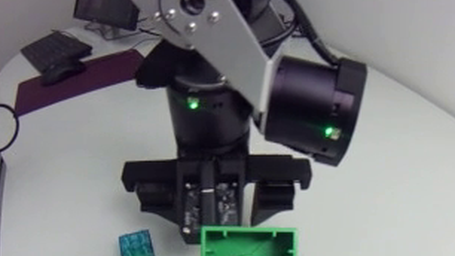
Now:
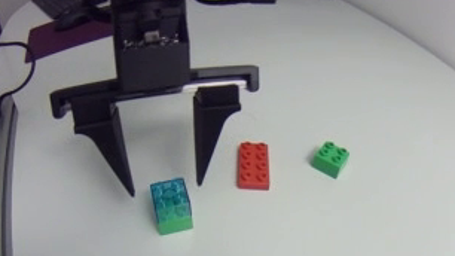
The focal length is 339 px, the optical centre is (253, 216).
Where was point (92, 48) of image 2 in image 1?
[77, 103]
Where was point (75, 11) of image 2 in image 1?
[60, 65]
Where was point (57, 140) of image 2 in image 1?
[41, 195]
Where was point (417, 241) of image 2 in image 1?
out of view
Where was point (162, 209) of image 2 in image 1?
out of view
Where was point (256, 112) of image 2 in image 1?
hidden
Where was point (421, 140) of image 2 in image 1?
[388, 177]
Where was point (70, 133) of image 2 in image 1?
[53, 188]
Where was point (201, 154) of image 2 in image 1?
moved
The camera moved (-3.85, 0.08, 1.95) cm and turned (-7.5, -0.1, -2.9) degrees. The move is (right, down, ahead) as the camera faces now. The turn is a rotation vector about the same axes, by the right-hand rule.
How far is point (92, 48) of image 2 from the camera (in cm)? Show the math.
In image 1: (77, 103)
Lens distortion: too large to triangulate
Depth by eye ~ 54.9 cm
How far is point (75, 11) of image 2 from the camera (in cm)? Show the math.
In image 1: (60, 65)
Lens distortion: too large to triangulate
Depth by eye ~ 62.4 cm
